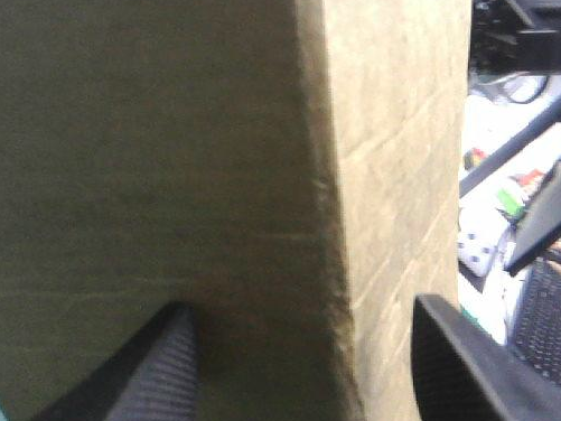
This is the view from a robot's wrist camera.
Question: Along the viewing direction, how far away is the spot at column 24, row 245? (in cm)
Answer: Around 12.9 centimetres.

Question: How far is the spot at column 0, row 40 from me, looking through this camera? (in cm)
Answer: Maybe 10.8 centimetres.

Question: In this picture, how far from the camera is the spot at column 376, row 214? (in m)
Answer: Looks like 0.121 metres.

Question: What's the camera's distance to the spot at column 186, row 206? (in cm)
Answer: That's 10.7 centimetres.

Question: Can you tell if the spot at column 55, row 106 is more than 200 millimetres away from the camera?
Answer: no

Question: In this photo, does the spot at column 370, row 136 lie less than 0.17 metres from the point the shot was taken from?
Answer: yes

